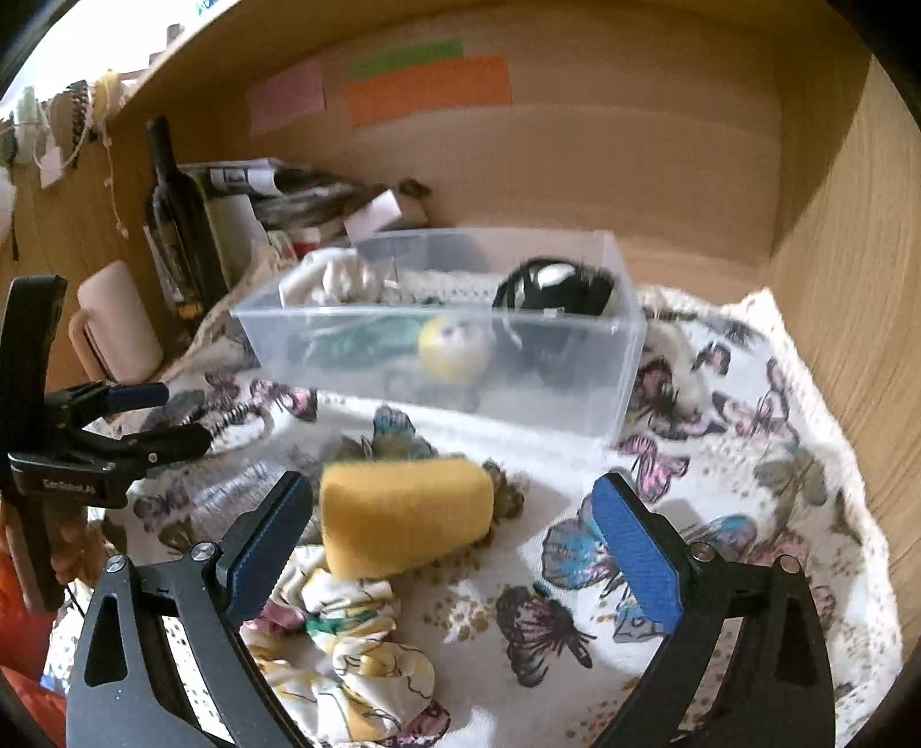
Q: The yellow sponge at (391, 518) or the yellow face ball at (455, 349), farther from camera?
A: the yellow face ball
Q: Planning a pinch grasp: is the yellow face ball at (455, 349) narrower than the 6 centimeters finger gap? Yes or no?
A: yes
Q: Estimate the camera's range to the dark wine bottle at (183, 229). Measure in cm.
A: 27.0 centimeters
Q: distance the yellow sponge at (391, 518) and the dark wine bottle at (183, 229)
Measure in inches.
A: 14.5 inches
